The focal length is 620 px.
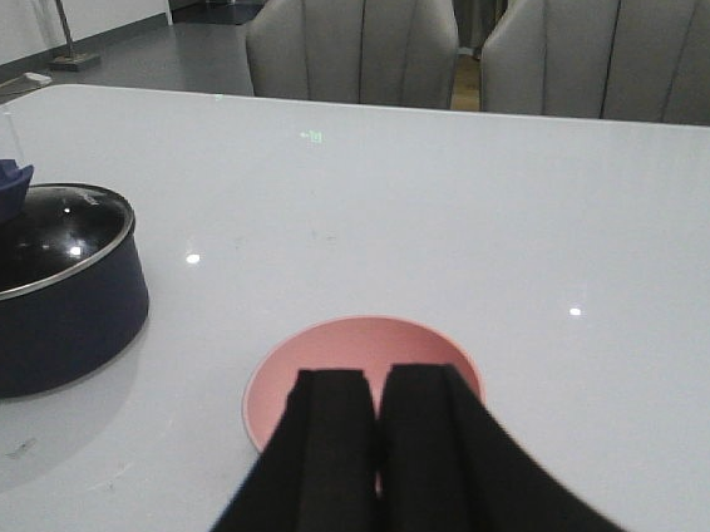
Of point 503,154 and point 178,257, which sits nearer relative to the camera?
point 178,257

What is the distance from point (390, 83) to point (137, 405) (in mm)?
1091

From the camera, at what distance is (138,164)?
0.789 meters

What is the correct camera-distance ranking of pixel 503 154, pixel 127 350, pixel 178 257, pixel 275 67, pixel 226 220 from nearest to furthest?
pixel 127 350
pixel 178 257
pixel 226 220
pixel 503 154
pixel 275 67

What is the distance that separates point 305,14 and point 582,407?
1192 millimetres

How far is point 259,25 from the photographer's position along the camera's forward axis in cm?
133.7

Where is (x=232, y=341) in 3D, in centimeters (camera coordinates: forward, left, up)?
(48.4, 9.5, -5.9)

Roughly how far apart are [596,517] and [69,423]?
0.414m

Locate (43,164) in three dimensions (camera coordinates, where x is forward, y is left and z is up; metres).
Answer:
(0.803, 0.401, 0.130)

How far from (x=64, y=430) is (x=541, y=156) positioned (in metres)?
0.594

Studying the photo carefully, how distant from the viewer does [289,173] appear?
2.457 ft

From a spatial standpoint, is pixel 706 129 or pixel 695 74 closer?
pixel 706 129

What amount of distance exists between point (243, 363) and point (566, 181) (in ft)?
1.410

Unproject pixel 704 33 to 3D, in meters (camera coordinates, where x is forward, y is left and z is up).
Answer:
(1.081, -0.618, 0.412)

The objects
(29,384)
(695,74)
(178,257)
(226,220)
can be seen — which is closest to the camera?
(29,384)

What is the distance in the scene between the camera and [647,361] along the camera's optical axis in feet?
1.458

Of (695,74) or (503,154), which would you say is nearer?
(503,154)

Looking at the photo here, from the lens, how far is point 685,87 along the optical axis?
1.123 m

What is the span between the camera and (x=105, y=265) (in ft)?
1.413

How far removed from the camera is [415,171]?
2.413 ft

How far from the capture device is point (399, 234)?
0.614 metres

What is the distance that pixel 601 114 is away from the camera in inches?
49.09
